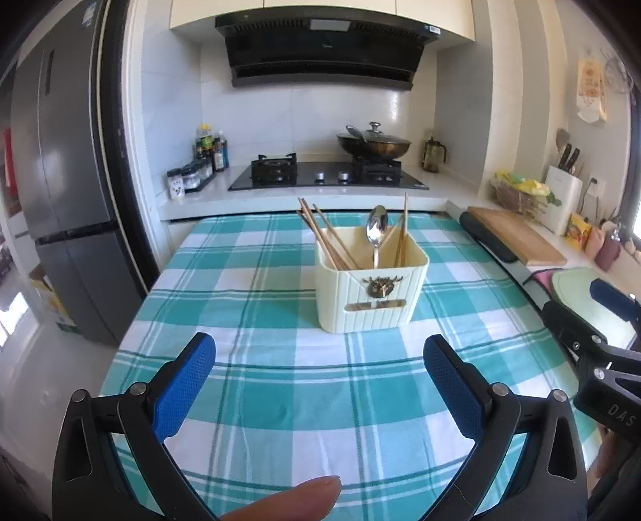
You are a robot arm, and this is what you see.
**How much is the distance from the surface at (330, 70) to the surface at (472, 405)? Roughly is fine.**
1258 mm

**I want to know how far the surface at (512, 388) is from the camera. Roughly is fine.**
267 mm

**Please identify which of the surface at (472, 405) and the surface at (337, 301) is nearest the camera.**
the surface at (472, 405)

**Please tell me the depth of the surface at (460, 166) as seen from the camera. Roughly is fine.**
964 mm

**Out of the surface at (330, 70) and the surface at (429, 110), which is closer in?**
the surface at (330, 70)

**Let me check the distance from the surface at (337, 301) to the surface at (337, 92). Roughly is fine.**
1155 mm

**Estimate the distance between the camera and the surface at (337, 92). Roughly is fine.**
1033 mm

